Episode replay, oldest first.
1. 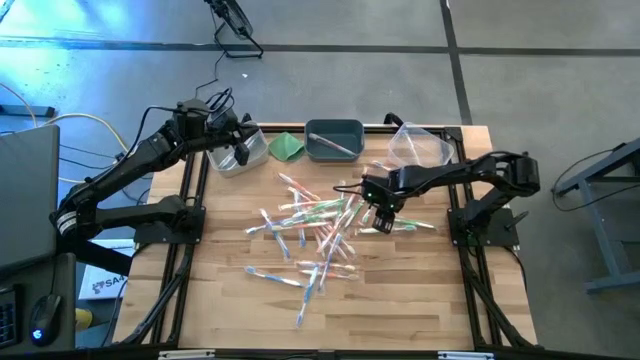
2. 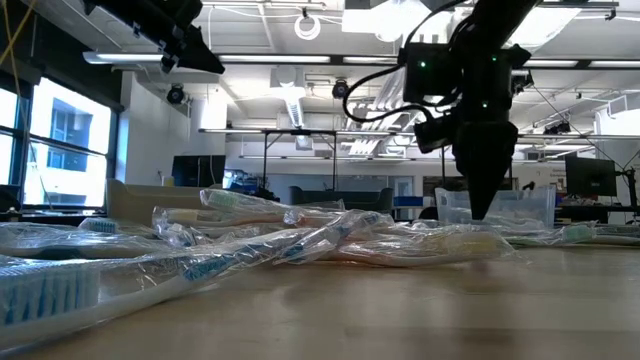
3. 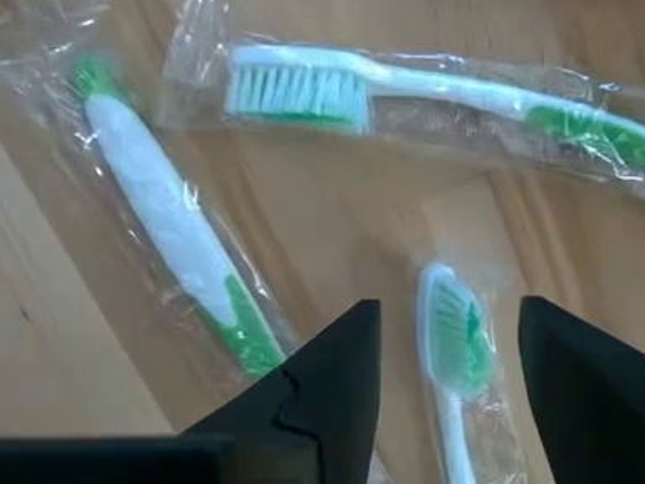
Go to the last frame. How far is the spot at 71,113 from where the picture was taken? 137 millimetres.
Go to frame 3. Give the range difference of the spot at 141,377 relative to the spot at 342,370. 81 millimetres.
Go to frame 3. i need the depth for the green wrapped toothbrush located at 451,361 132 millimetres.
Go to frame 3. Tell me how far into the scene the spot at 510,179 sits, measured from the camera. 122 millimetres.
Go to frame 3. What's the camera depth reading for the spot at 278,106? 119 millimetres.
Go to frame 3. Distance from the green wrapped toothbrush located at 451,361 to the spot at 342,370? 66 millimetres.
